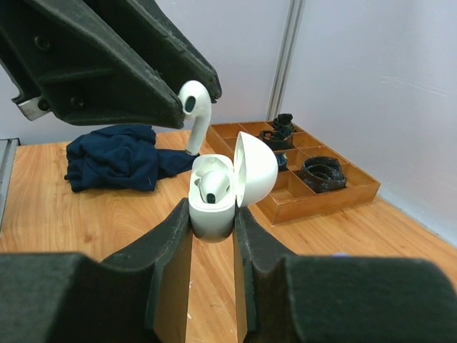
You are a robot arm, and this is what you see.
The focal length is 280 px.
To grasp the white earbud seen at (215,182), what opening width is needed?
1.3 centimetres
Using depth, how far is the white earbud seen at (215,182) from the charging case seen at (253,171)?
[a] 1.8 centimetres
[b] 3.7 centimetres
[a]
